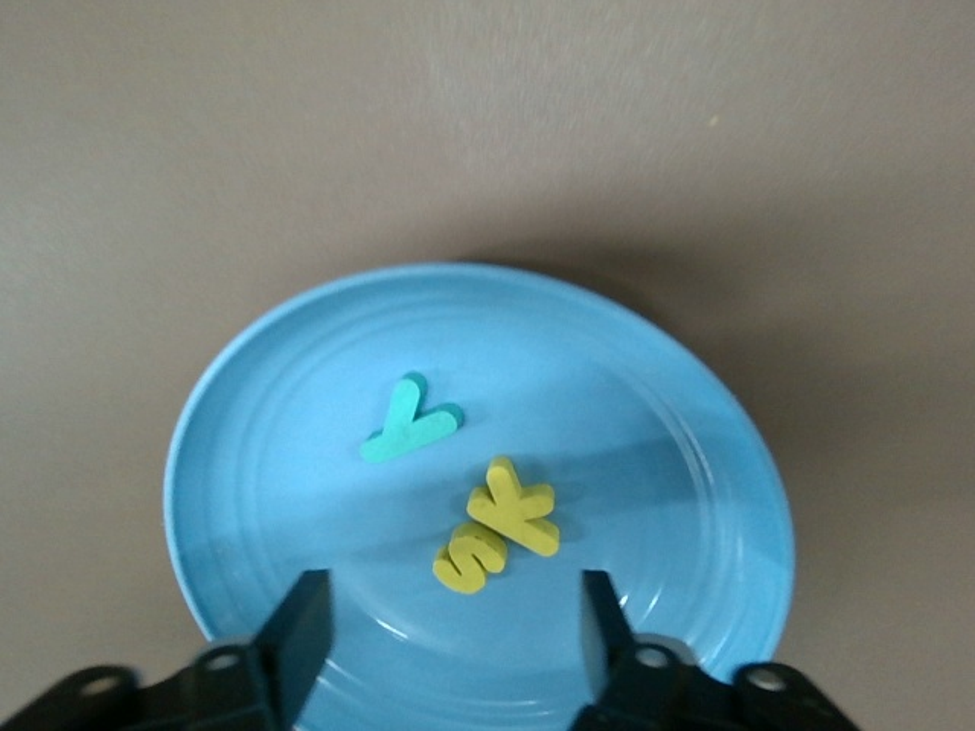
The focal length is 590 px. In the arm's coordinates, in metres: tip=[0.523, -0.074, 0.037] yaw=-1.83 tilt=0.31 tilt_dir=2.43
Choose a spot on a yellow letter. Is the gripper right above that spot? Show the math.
Yellow letter: at (476, 552)
Going straight down, the gripper lands at: (474, 523)
Gap right in the image ~ 0.001 m
Gap up in the image ~ -0.011 m
Image right, in the arm's axes = (cos(yaw), sin(yaw)) = (cos(-1.83), sin(-1.83)) = (-0.256, -0.967)
Image up, in the arm's axes = (-sin(yaw), cos(yaw)) = (0.967, -0.256)
Move = gap right * image right + gap up * image up = 0.001 * (-0.256, -0.967) + (-0.011) * (0.967, -0.256) = (-0.011, 0.002) m
Target = tip + move = (0.523, -0.074) + (-0.011, 0.002) = (0.512, -0.072) m
Distance to move = sqrt((-0.011)**2 + 0.002**2) = 0.011 m
Lined up (within 0.02 m)? 0.011 < 0.02, so yes
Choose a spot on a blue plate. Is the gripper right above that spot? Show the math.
Blue plate: at (567, 384)
Going straight down, the gripper lands at: (474, 523)
Gap right in the image ~ 0.030 m
Gap up in the image ~ 0.048 m
Image right, in the arm's axes = (cos(yaw), sin(yaw)) = (cos(-1.83), sin(-1.83)) = (-0.256, -0.967)
Image up, in the arm's axes = (-sin(yaw), cos(yaw)) = (0.967, -0.256)
Move = gap right * image right + gap up * image up = 0.030 * (-0.256, -0.967) + 0.048 * (0.967, -0.256) = (0.039, -0.041) m
Target = tip + move = (0.523, -0.074) + (0.039, -0.041) = (0.562, -0.115) m
Distance to move = sqrt(0.039**2 + (-0.041)**2) = 0.057 m
Lined up (within 0.02 m)? 0.057 >= 0.02, so no
